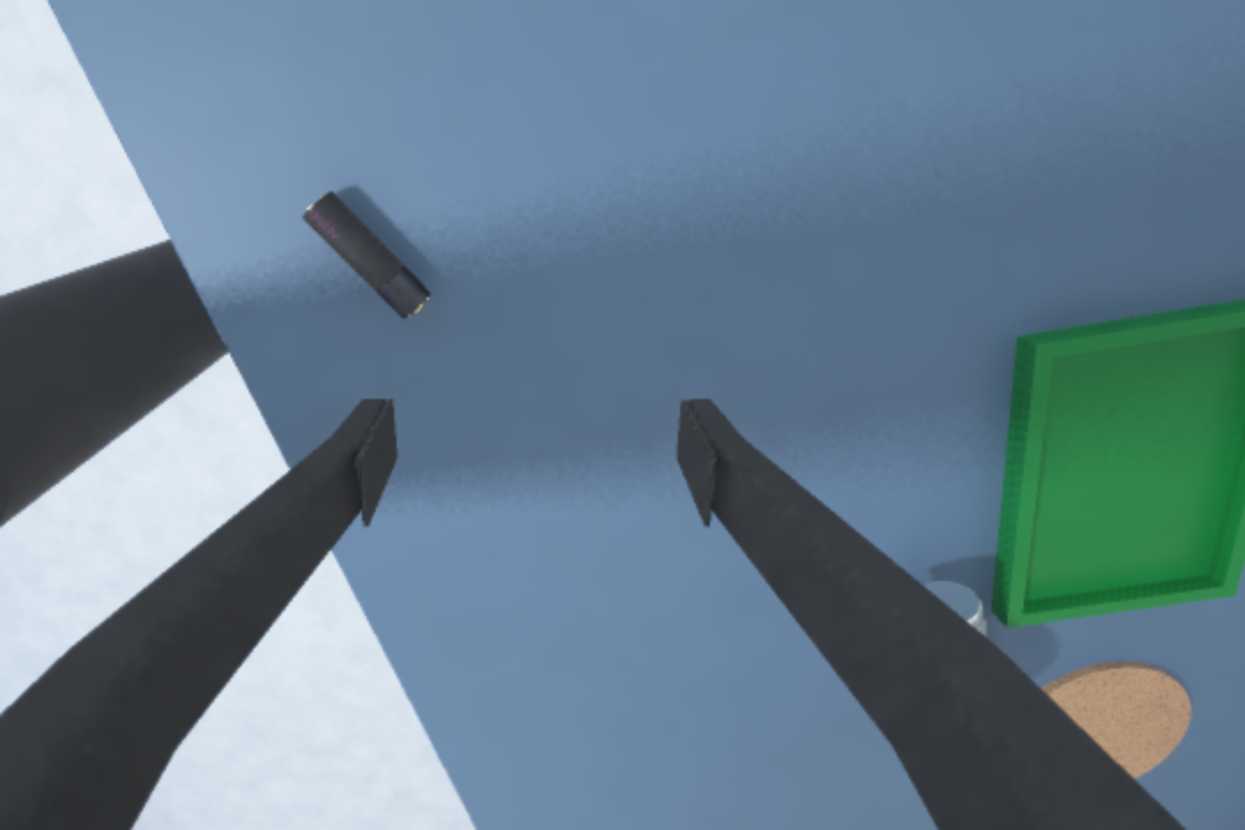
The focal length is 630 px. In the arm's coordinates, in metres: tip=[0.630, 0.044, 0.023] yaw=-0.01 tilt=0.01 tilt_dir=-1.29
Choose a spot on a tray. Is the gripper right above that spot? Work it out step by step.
Tray: at (1140, 457)
Going straight down, the gripper lands at: (536, 321)
Gap right in the image ~ 0.256 m
Gap up in the image ~ -0.059 m
Image right, in the arm's axes = (cos(yaw), sin(yaw)) = (cos(-0.01), sin(-0.01)) = (1.000, -0.010)
Image up, in the arm's axes = (-sin(yaw), cos(yaw)) = (0.010, 1.000)
Move = gap right * image right + gap up * image up = 0.256 * (1.000, -0.010) + (-0.059) * (0.010, 1.000) = (0.255, -0.062) m
New position = tip + move = (0.630, 0.044) + (0.255, -0.062) = (0.885, -0.018) m
Length of the move = sqrt(0.255**2 + (-0.062)**2) = 0.262 m
Lined up (within 0.02 m)? 0.262 >= 0.02, so no
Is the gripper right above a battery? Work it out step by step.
Battery: at (367, 254)
Going straight down, the gripper lands at: (536, 321)
Gap right in the image ~ -0.059 m
Gap up in the image ~ 0.029 m
Image right, in the arm's axes = (cos(yaw), sin(yaw)) = (cos(-0.01), sin(-0.01)) = (1.000, -0.010)
Image up, in the arm's axes = (-sin(yaw), cos(yaw)) = (0.010, 1.000)
Move = gap right * image right + gap up * image up = -0.059 * (1.000, -0.010) + 0.029 * (0.010, 1.000) = (-0.059, 0.030) m
New position = tip + move = (0.630, 0.044) + (-0.059, 0.030) = (0.571, 0.074) m
Length of the move = sqrt((-0.059)**2 + 0.030**2) = 0.066 m
Lined up (within 0.02 m)? 0.066 >= 0.02, so no
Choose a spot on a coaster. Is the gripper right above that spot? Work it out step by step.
Coaster: at (1126, 711)
Going straight down, the gripper lands at: (536, 321)
Gap right in the image ~ 0.296 m
Gap up in the image ~ -0.204 m
Image right, in the arm's axes = (cos(yaw), sin(yaw)) = (cos(-0.01), sin(-0.01)) = (1.000, -0.010)
Image up, in the arm's axes = (-sin(yaw), cos(yaw)) = (0.010, 1.000)
Move = gap right * image right + gap up * image up = 0.296 * (1.000, -0.010) + (-0.204) * (0.010, 1.000) = (0.294, -0.207) m
New position = tip + move = (0.630, 0.044) + (0.294, -0.207) = (0.924, -0.163) m
Length of the move = sqrt(0.294**2 + (-0.207)**2) = 0.360 m
Lined up (within 0.02 m)? 0.360 >= 0.02, so no
